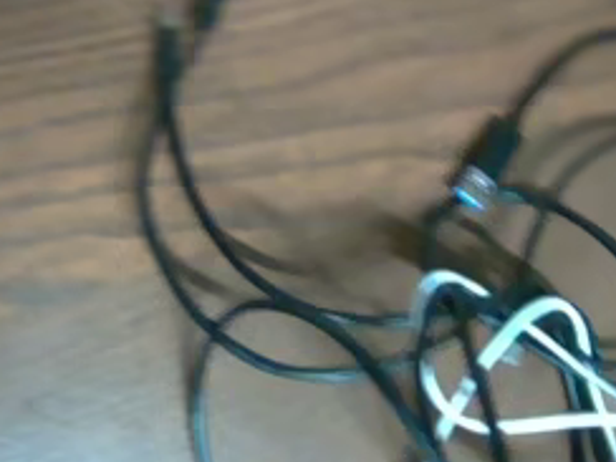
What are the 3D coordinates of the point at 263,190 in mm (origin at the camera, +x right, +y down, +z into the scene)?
(-18, -16, 322)

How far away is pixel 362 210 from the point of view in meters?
0.337

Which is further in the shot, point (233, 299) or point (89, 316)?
point (233, 299)

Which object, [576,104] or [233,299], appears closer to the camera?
[233,299]

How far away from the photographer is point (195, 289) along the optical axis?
0.308 meters

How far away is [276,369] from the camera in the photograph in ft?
1.036

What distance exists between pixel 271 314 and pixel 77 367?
77mm

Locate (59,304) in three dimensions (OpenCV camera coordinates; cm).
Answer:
(-9.0, 2.6, 28.8)

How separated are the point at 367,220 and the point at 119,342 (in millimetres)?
111

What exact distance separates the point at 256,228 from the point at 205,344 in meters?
0.049

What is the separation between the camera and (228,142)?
1.044 feet

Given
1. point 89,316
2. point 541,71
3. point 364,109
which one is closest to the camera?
point 89,316

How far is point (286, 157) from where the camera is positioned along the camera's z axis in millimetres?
327

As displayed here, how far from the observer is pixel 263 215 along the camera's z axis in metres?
0.321

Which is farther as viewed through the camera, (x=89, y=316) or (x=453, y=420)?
(x=453, y=420)

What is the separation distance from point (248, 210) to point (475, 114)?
0.364ft

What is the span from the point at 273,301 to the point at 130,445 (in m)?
0.077

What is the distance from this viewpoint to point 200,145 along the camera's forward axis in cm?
31.4

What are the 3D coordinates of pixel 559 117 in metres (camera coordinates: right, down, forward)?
(0.108, -0.050, 0.377)

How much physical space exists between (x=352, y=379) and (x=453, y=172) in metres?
0.097

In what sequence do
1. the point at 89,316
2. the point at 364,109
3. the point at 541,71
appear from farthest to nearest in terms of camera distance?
the point at 541,71 → the point at 364,109 → the point at 89,316

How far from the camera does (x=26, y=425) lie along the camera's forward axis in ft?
0.918

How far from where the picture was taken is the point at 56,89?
295mm
